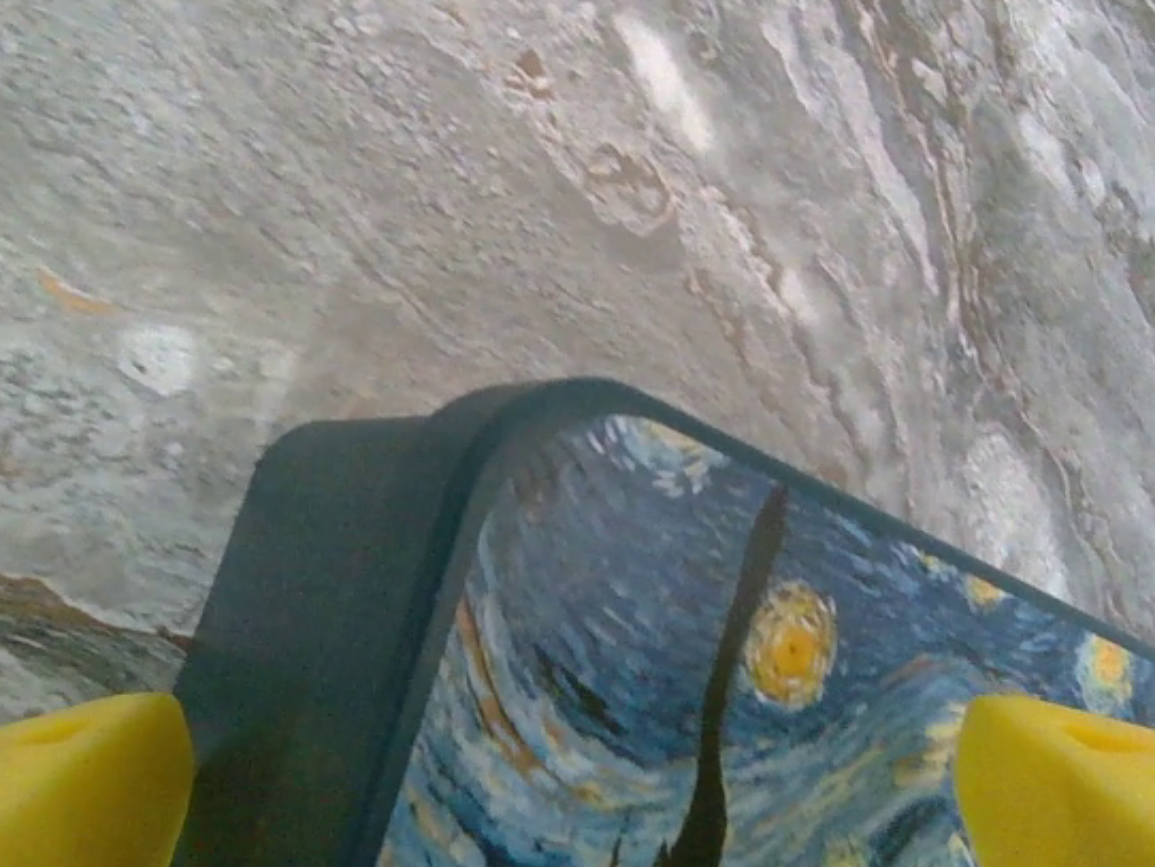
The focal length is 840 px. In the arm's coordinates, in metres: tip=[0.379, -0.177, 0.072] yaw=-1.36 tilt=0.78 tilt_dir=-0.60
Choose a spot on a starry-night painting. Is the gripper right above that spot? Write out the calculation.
Starry-night painting: at (708, 678)
Going straight down, the gripper lands at: (571, 744)
Offset right in the picture ≈ 0.009 m
Offset up in the picture ≈ 0.008 m
Picture right, in the arm's axes = (cos(yaw), sin(yaw)) = (cos(-1.36), sin(-1.36)) = (0.209, -0.978)
Picture up, in the arm's axes = (-sin(yaw), cos(yaw)) = (0.978, 0.209)
Move = offset right × picture right + offset up × picture up = 0.009 × (0.209, -0.978) + 0.008 × (0.978, 0.209) = (0.010, -0.007) m
New position = tip + move = (0.379, -0.177) + (0.010, -0.007) = (0.389, -0.184) m
Length of the move = √(0.010² + (-0.007)²) = 0.012 m
Lined up (within 0.02 m)? 0.012 < 0.02, so yes
